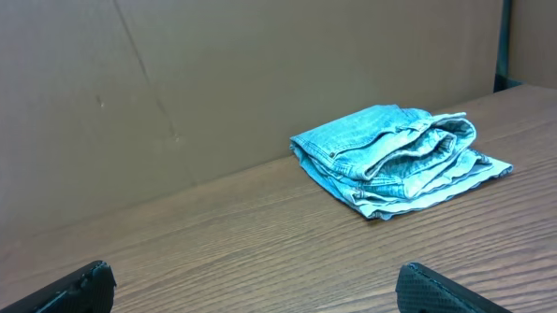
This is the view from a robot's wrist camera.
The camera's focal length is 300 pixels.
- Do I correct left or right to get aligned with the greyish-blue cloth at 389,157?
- right
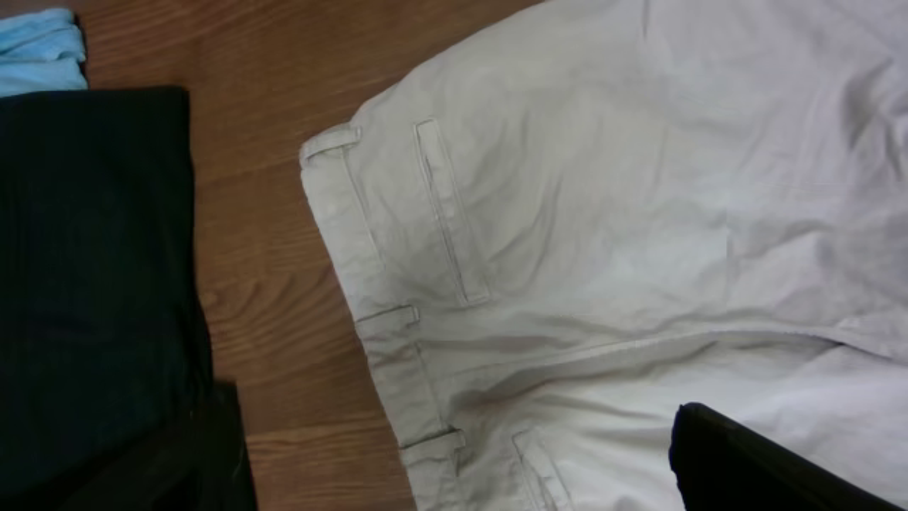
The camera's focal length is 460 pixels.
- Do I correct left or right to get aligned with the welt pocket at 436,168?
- left
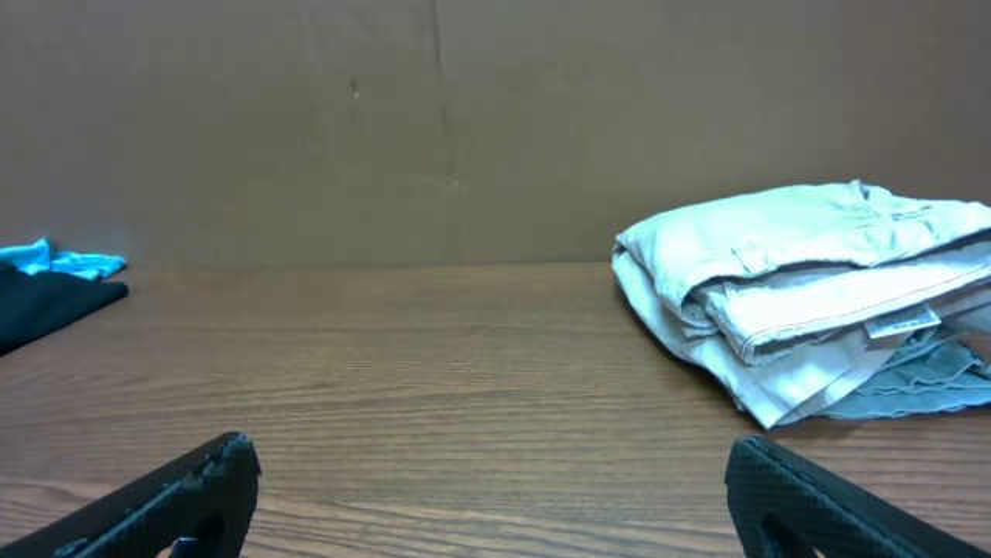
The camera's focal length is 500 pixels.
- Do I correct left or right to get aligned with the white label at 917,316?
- right
